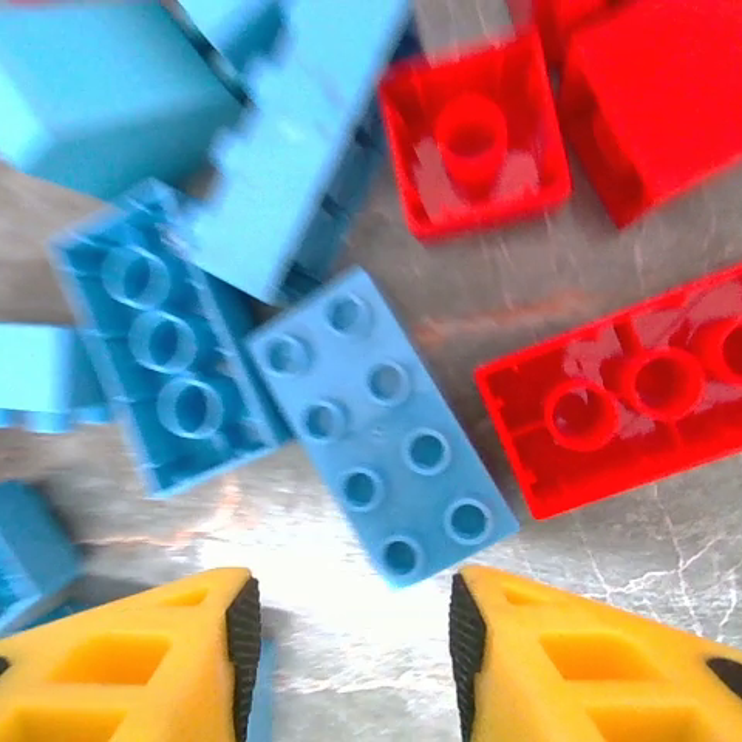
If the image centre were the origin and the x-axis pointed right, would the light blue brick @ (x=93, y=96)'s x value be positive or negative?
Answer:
negative
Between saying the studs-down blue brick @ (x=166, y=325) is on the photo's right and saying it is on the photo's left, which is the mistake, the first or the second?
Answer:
the first
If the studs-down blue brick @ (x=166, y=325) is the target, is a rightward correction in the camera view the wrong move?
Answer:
yes
